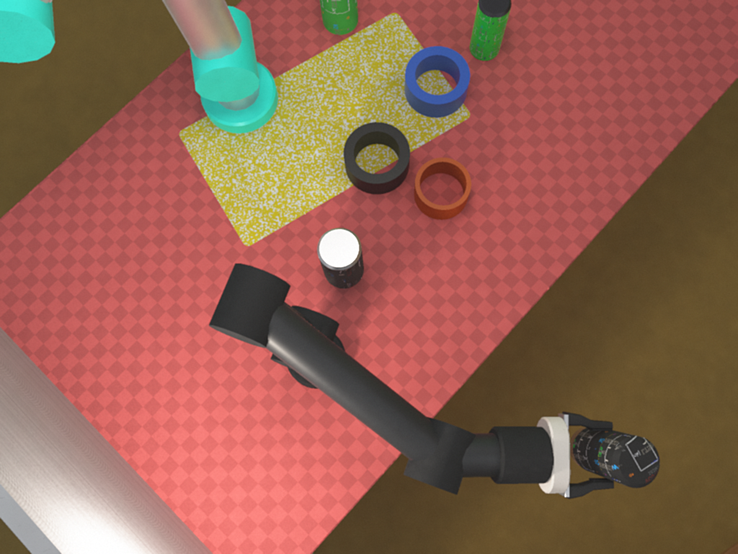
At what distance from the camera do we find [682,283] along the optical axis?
1816mm

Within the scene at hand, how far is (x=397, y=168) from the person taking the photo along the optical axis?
45.10 inches

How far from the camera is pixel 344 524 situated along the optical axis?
1.687 metres

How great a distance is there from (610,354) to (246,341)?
4.011 ft

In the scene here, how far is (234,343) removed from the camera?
1.128m

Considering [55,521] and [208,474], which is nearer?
[55,521]

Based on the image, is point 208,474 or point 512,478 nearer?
point 512,478

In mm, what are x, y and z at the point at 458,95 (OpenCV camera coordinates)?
(149, -304, 1176)

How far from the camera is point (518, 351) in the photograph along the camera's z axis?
178.2 cm

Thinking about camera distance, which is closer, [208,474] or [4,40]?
[4,40]

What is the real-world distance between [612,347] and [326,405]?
96.6 centimetres

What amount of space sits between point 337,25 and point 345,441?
0.712 meters

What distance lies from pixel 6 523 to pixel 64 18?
5.884 ft

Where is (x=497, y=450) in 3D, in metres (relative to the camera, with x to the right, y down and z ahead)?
(0.160, 0.215, 0.872)

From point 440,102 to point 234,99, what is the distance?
0.340 m

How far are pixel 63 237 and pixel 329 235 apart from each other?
18.77 inches

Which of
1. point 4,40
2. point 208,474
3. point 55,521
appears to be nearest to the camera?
point 55,521

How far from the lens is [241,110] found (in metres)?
1.194

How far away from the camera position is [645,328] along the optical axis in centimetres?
178.9

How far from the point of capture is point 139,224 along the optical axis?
1184 mm

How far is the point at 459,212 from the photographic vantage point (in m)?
1.168

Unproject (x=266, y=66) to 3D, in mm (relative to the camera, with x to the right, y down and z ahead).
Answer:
(-184, -376, 1254)

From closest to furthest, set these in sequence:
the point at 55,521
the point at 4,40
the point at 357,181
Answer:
the point at 55,521 → the point at 4,40 → the point at 357,181
